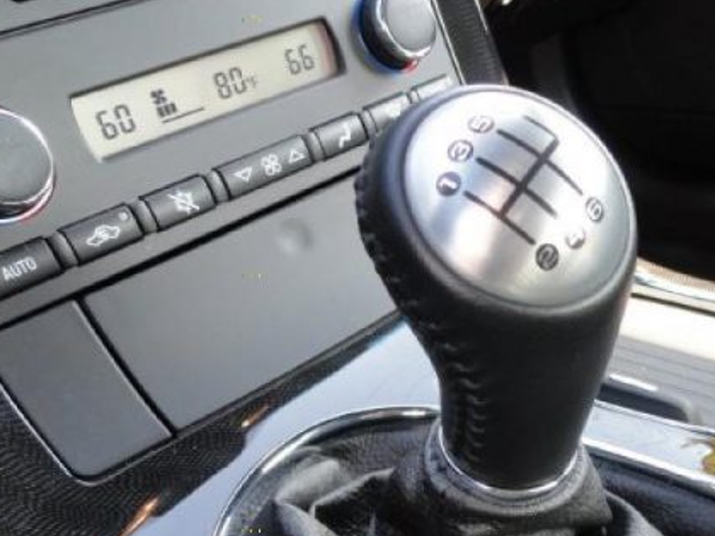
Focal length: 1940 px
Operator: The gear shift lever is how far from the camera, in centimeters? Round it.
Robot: 41
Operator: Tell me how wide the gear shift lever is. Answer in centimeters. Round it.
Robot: 5
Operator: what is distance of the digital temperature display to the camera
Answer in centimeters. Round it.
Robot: 57
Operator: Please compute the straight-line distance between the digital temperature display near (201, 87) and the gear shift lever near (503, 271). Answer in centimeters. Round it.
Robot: 20
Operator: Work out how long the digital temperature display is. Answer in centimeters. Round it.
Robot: 8
